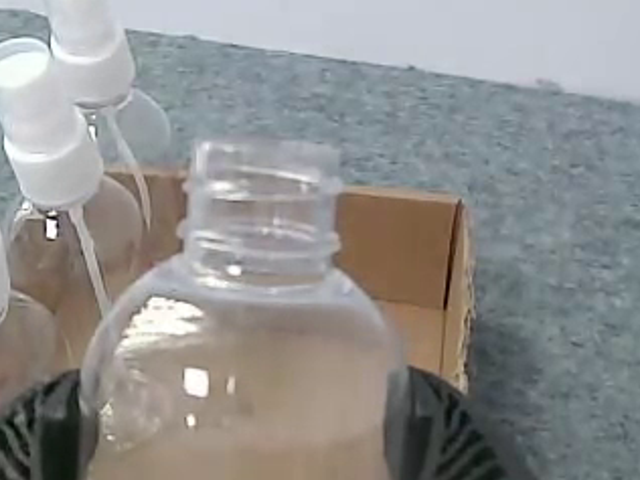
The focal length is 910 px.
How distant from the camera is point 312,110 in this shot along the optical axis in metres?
0.465

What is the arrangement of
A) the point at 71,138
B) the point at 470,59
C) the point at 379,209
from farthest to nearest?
the point at 470,59 > the point at 379,209 > the point at 71,138

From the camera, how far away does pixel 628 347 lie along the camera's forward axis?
0.348 m

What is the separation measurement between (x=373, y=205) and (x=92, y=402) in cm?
21.2

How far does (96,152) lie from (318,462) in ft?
0.476

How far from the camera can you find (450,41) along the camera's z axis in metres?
0.481

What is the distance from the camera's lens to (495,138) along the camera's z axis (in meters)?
0.448

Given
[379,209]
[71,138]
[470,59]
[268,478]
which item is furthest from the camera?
[470,59]

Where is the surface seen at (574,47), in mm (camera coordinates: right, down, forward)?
(128, -97, 465)

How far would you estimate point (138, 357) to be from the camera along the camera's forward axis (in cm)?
12.8

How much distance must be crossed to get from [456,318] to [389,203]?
0.170 ft

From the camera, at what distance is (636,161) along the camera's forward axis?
0.434m

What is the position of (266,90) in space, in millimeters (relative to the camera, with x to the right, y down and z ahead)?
(-28, -79, 479)

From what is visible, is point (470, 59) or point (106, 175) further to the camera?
point (470, 59)

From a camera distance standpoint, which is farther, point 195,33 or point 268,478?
point 195,33

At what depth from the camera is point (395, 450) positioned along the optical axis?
0.128 metres

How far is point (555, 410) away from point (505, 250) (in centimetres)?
8.3

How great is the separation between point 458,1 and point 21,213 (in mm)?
286

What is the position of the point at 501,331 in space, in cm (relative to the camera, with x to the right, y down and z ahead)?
(6.9, 3.5, 35.3)

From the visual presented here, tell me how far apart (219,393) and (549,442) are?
0.217m

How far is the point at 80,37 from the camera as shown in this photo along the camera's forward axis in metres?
0.256

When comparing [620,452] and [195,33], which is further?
[195,33]

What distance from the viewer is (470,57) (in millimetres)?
483
